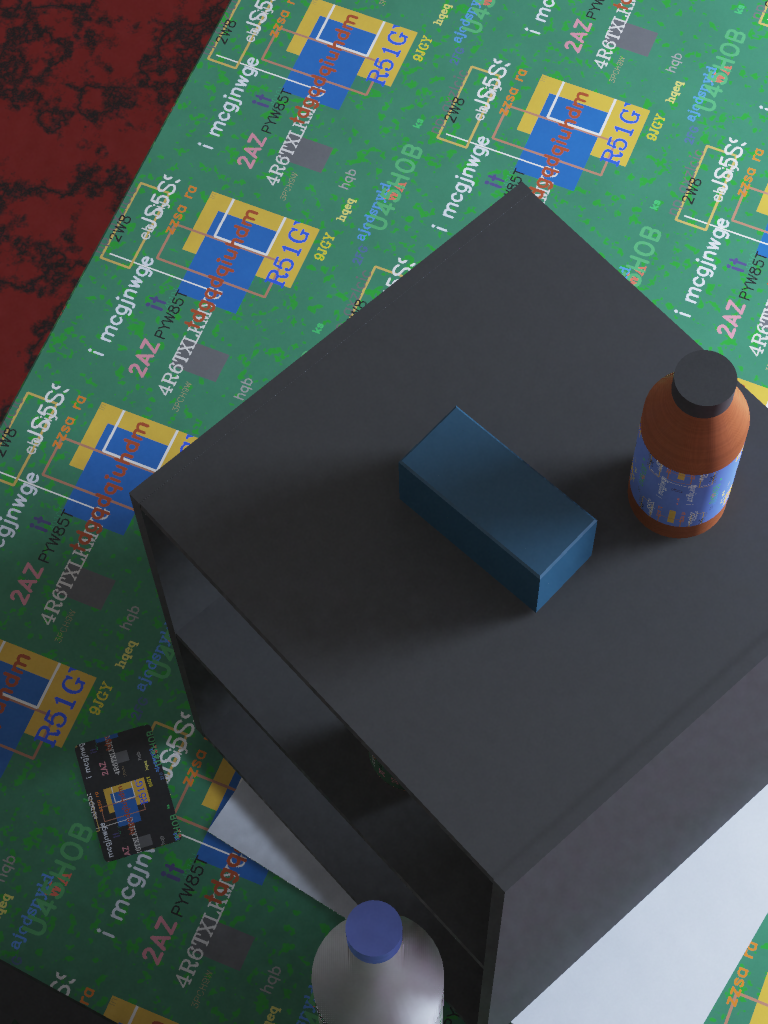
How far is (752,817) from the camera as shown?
4.978 ft

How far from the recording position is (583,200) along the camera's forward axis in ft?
5.639

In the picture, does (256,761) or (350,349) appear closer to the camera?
(350,349)

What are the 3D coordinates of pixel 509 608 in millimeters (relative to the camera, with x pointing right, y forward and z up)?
(65, 1165, -50)

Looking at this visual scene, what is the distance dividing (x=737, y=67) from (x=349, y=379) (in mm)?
679

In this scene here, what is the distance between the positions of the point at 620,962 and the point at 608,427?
43.7 centimetres

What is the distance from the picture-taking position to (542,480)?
1.142 m

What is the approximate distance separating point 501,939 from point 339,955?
0.107 metres

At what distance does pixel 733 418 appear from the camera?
42.85 inches

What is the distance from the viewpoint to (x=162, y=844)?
1517 mm

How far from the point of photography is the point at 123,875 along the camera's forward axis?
4.953 ft

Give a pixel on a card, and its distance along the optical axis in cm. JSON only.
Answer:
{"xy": [128, 793], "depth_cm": 153.2}

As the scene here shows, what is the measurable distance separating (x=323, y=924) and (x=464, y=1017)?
0.369 ft

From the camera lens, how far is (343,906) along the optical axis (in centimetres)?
149.7

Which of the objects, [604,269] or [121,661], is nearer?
[604,269]

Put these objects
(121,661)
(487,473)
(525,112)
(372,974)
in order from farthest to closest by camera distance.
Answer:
(525,112) → (121,661) → (372,974) → (487,473)

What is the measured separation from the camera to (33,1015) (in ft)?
4.798

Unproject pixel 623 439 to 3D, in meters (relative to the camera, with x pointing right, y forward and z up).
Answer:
(0.127, 1.203, 0.039)
